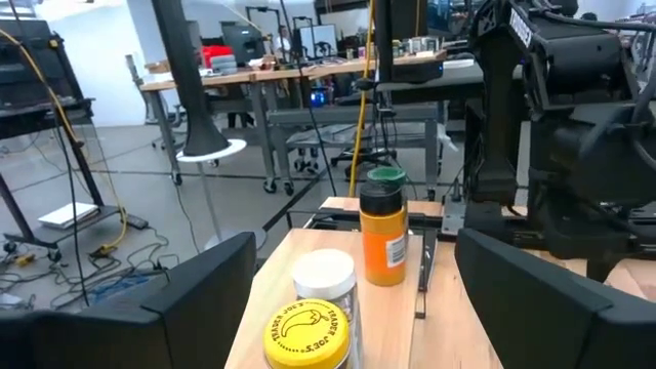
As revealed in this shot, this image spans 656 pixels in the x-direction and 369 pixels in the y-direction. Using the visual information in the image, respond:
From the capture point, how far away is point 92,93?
5100 mm

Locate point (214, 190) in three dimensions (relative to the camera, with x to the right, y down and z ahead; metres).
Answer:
(-1.095, 0.019, 3.132)

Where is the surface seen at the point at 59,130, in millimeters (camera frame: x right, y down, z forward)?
(-1951, -414, 2367)

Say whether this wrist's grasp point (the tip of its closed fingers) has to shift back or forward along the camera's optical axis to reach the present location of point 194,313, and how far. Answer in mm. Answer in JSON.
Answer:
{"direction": "back", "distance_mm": 42}

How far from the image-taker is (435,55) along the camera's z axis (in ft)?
3.237

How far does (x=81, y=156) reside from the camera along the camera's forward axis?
2.412m

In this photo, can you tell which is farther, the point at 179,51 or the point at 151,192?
the point at 151,192

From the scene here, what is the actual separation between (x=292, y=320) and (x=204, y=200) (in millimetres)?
2932

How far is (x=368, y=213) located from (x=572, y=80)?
9.06 inches

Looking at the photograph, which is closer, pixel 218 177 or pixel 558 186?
pixel 558 186

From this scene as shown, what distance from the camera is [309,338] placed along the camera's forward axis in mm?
179

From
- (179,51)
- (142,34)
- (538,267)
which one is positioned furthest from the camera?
(142,34)

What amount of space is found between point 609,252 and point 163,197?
331.9cm

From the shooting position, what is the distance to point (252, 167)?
3.591 m

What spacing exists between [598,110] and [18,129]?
9.162ft

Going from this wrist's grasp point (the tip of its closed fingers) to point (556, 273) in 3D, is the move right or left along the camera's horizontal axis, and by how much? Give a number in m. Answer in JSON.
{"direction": "right", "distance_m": 0.040}

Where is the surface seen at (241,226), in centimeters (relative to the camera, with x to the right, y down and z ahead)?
(-65.1, 27.5, 241.8)

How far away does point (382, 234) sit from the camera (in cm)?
34.6

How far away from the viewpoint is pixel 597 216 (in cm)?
31.5

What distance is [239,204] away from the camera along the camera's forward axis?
2.774 meters

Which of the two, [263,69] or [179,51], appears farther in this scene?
[263,69]

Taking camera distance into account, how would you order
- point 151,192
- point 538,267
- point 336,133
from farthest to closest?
point 151,192, point 336,133, point 538,267

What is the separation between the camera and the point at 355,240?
46.5 cm

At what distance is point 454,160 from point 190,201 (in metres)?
2.385

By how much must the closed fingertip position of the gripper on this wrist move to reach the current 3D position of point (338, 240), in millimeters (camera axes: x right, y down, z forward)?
(1, 55, 361)

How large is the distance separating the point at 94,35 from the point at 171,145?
2980 mm

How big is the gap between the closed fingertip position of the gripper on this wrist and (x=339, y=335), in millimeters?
93
